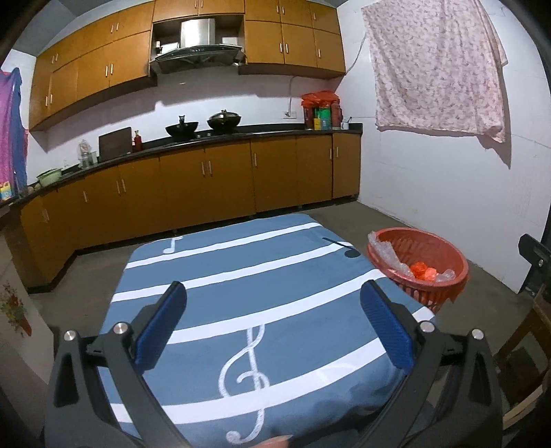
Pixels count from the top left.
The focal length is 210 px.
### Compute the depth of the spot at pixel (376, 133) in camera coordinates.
1706 mm

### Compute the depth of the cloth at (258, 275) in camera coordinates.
411 mm

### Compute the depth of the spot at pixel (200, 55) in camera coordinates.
1311 mm

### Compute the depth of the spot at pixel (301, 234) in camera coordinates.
557 mm

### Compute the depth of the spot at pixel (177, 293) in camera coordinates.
97 mm

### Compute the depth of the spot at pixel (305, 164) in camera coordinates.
1854 mm

